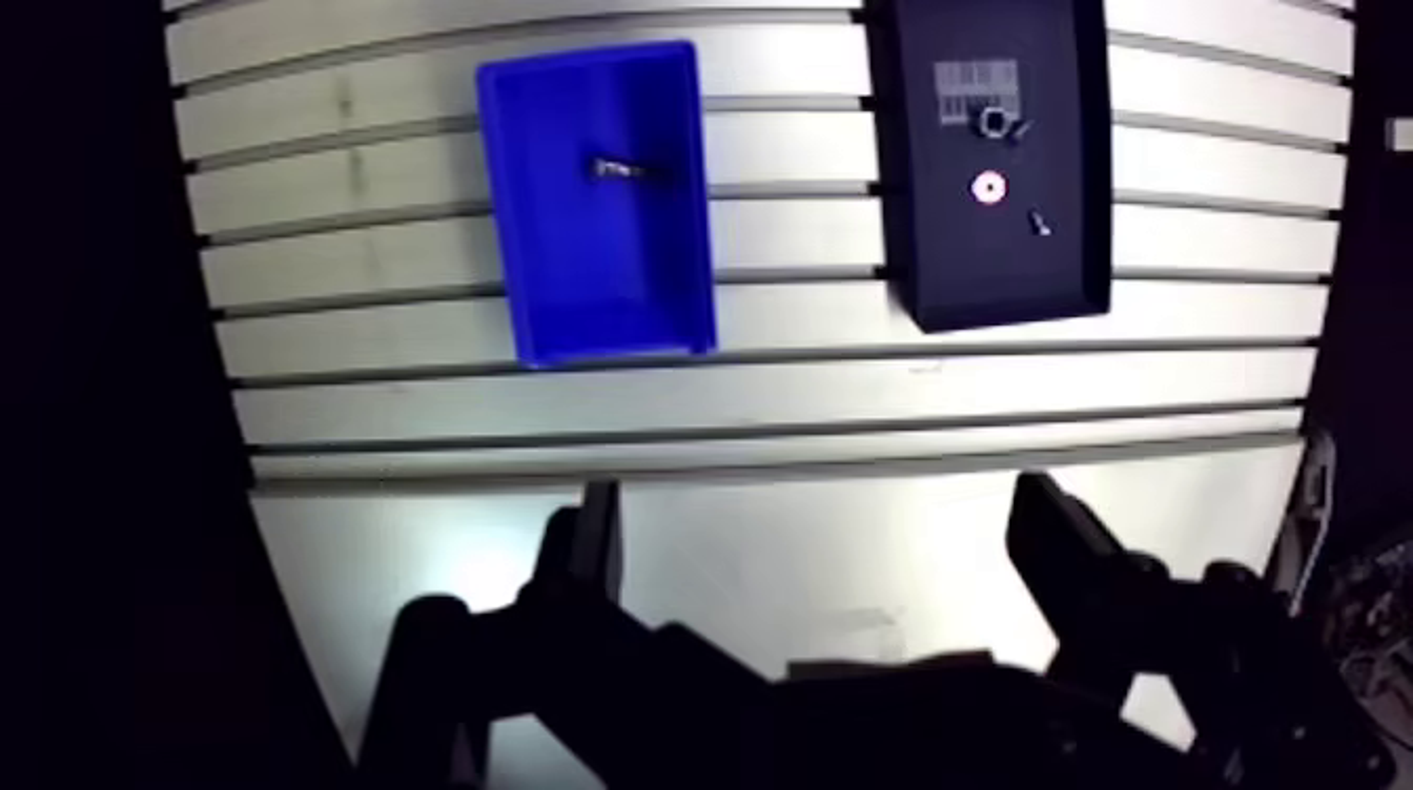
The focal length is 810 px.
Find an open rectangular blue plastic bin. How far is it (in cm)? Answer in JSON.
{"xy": [598, 316], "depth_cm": 45.5}
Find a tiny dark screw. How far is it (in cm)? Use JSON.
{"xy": [1037, 219], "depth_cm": 43.4}
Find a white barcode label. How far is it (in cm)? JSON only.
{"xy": [972, 87], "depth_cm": 40.7}
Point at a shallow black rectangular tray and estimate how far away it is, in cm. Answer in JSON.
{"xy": [991, 274], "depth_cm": 45.2}
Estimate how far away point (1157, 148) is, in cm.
42.2
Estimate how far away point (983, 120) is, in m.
0.406
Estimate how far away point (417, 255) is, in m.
0.455
